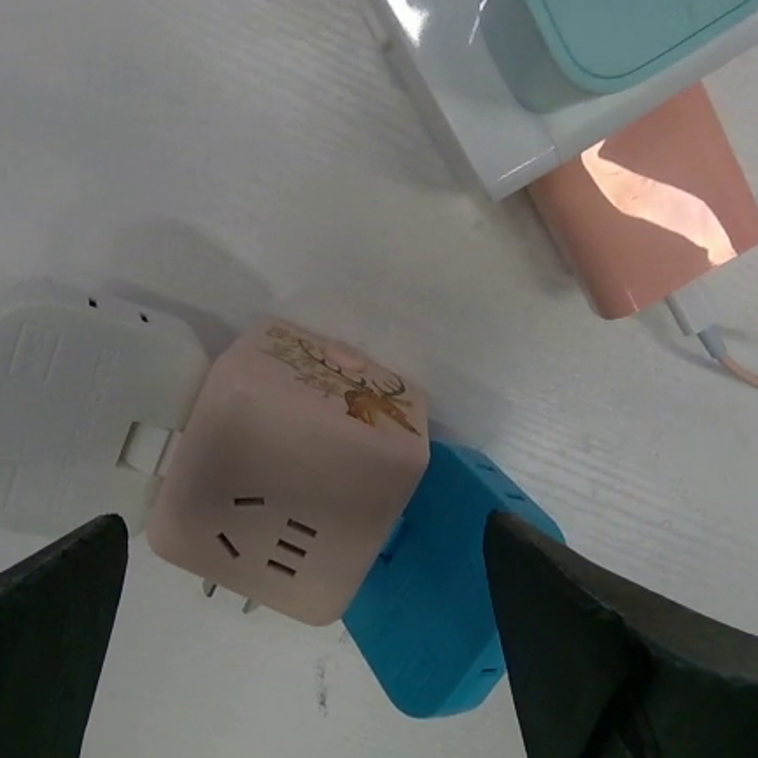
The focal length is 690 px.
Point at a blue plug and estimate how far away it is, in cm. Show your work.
Location: (421, 620)
Opposite edges: (394, 703), (508, 478)
Apparent size = √((508 − 394)² + (703 − 478)²) = 252 px
Actual size ≈ 6.7 cm
Depth = focal length × actual size / apparent size = 690 × 6.7 / 252 = 18.3 cm
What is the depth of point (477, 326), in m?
0.201
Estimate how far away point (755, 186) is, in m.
0.182
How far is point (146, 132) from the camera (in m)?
0.191
